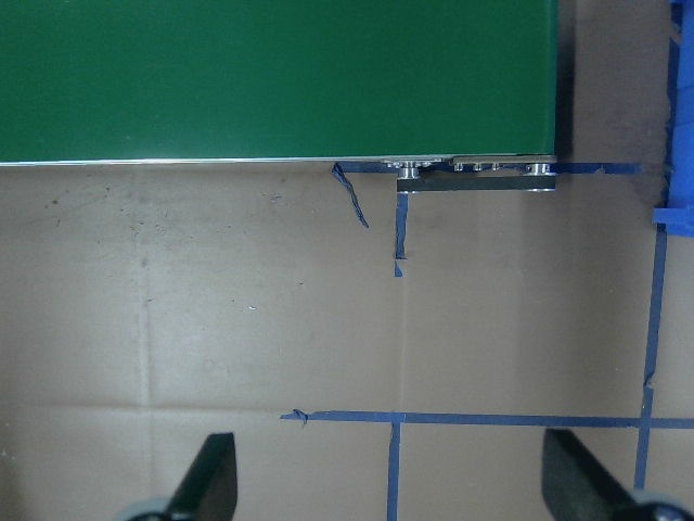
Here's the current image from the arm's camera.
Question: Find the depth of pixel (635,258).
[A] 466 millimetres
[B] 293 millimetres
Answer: [A] 466 millimetres

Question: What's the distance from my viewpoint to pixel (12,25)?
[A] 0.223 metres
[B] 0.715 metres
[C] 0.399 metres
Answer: [C] 0.399 metres

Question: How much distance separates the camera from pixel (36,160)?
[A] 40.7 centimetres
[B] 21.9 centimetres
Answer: [A] 40.7 centimetres

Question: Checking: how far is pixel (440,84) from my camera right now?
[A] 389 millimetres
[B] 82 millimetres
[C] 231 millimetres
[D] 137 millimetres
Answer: [A] 389 millimetres

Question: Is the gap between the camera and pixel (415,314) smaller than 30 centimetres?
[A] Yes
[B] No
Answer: [B] No

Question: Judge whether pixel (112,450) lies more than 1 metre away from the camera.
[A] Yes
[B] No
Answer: [B] No

